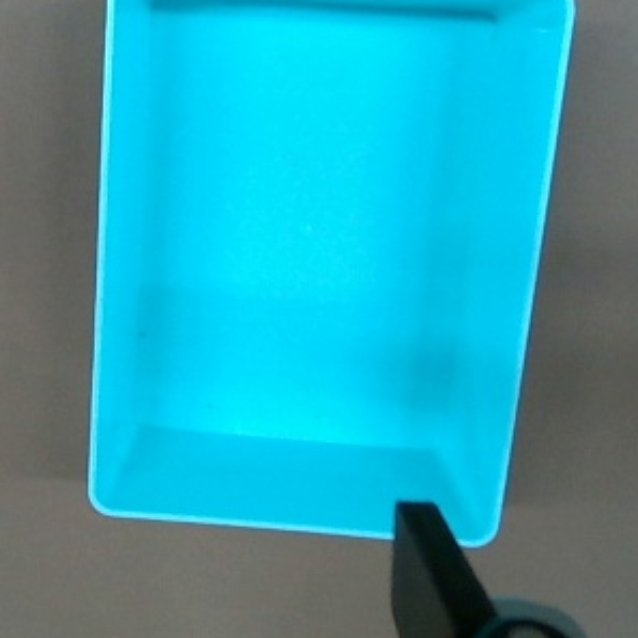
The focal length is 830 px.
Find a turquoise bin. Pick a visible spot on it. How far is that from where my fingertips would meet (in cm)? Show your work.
Where the fingertips would meet: pixel (156, 518), depth ≈ 16.4 cm
Turquoise bin: pixel (327, 138), depth ≈ 54.1 cm
Ahead = object depth - fingertip depth = 54.1 - 16.4 = 37.7 cm
Right of the fingertips ≈ 8.6 cm
Down from the fingertips ≈ -11.0 cm
Distance = √(ahead² + right² + down²) = √(37.7² + 8.6² + (-11.0)²) = 40.2 cm
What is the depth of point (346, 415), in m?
0.573
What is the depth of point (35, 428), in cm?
59.2
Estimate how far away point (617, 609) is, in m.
0.592
